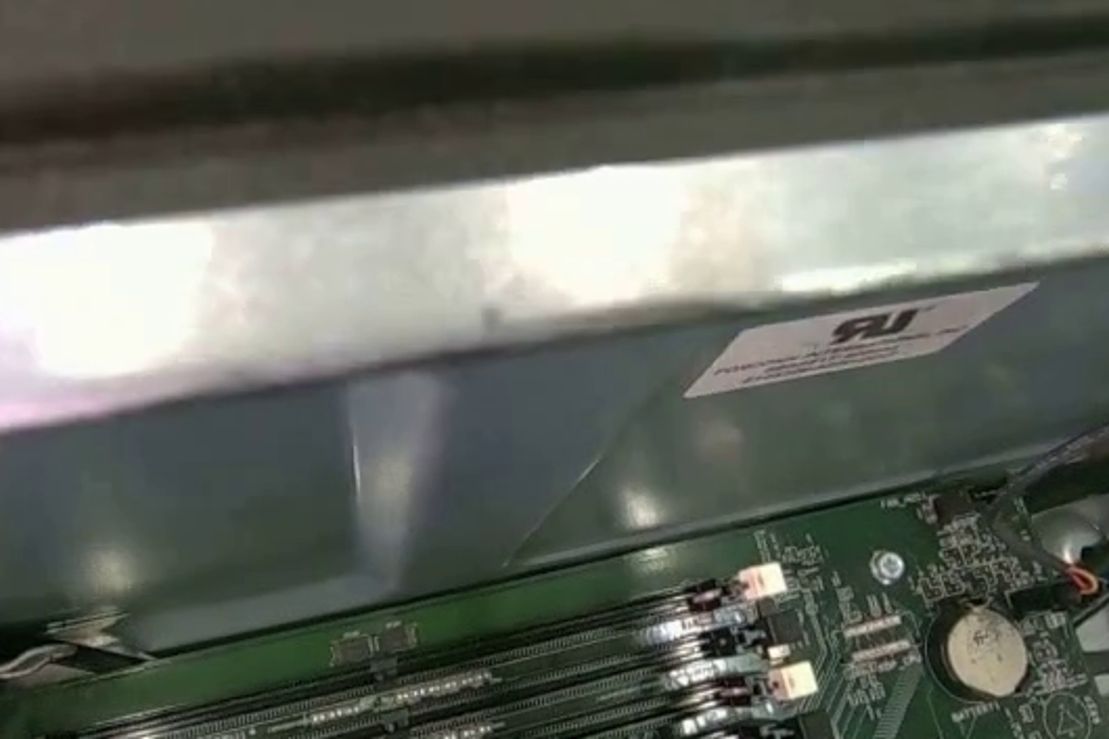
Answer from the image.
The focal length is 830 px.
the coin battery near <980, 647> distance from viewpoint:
7 in
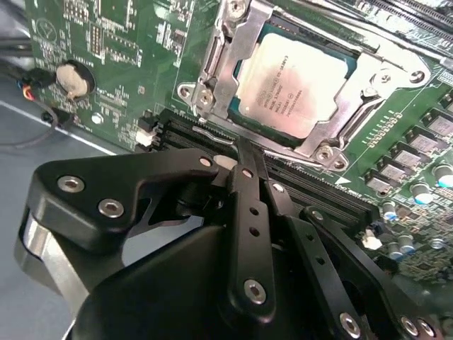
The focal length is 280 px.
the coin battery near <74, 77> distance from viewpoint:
6 in
